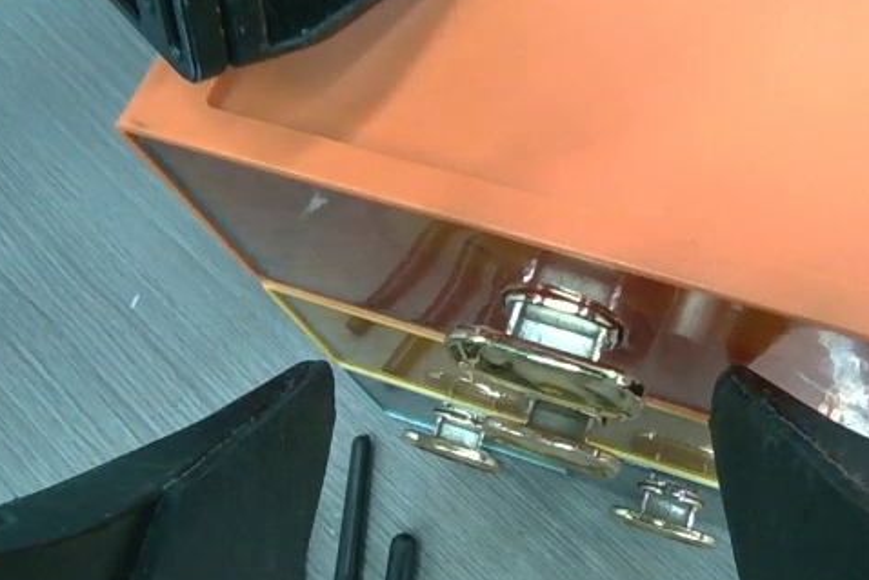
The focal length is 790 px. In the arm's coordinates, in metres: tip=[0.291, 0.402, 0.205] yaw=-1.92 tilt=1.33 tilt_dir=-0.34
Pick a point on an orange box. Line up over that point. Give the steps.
Orange box: at (720, 117)
Going straight down, the gripper lands at: (516, 381)
Gap right in the picture: about 0.037 m
Gap up in the picture: about 0.035 m
Picture right, in the arm's axes = (cos(yaw), sin(yaw)) = (cos(-1.92), sin(-1.92)) = (-0.342, -0.940)
Picture up, in the arm's axes = (-sin(yaw), cos(yaw)) = (0.940, -0.342)
Move = gap right * picture right + gap up * picture up = 0.037 * (-0.342, -0.940) + 0.035 * (0.940, -0.342) = (0.020, -0.047) m
Target = tip + move = (0.291, 0.402) + (0.020, -0.047) = (0.311, 0.355) m
Length of the move = sqrt(0.020^2 + (-0.047)^2) = 0.051 m
Lined up before moving (within 0.02 m)? 0.051 >= 0.02, so no
